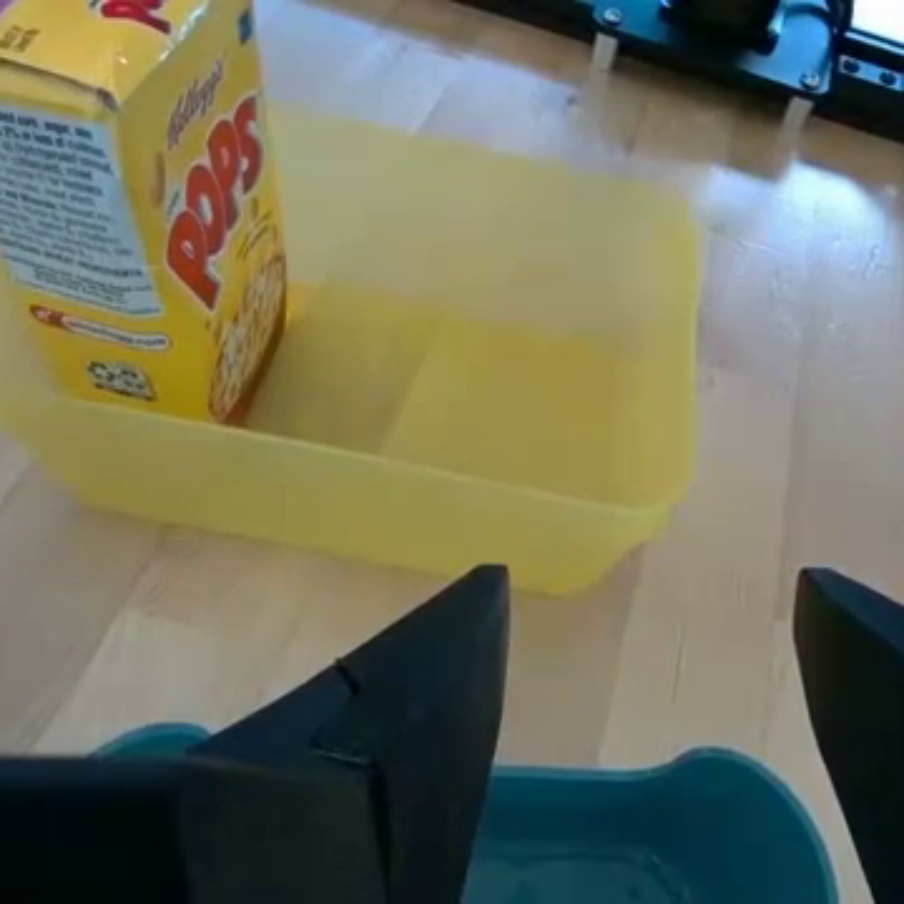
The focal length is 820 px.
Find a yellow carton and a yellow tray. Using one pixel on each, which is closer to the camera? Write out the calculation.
Yellow carton: pixel (91, 96), depth ≈ 15.6 cm
Yellow tray: pixel (470, 435), depth ≈ 28.1 cm
Compare the depths: 15.6 < 28.1
Closer: yellow carton
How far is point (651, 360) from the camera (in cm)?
31.1
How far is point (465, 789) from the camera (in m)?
0.083
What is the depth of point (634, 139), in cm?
39.7
